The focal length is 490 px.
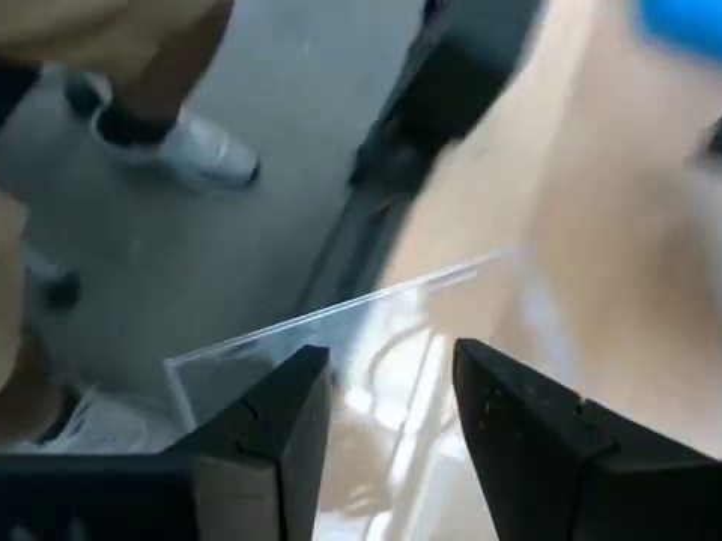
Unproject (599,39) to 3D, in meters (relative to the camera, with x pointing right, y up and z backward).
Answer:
(0.111, 0.108, -0.228)

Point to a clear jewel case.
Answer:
(345,338)

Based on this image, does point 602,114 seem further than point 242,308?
No

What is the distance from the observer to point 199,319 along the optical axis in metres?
0.78

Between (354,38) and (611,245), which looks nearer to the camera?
(611,245)

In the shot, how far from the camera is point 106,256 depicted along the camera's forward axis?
2.484 ft

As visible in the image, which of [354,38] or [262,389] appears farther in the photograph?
[354,38]

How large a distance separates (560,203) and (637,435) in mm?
145

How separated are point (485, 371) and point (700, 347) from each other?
6.41 inches

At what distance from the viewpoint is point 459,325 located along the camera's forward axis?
0.543 ft

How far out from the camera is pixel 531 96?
0.668 ft

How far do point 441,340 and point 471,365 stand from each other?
0.07m

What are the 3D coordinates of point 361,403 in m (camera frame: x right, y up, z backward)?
(0.000, -0.041, -0.148)

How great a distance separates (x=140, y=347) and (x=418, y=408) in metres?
0.69

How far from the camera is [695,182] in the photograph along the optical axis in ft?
0.74

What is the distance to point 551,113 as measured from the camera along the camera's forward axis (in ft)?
0.67

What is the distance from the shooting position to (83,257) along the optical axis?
2.449 ft

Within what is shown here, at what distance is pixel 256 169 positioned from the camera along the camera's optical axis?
872 millimetres
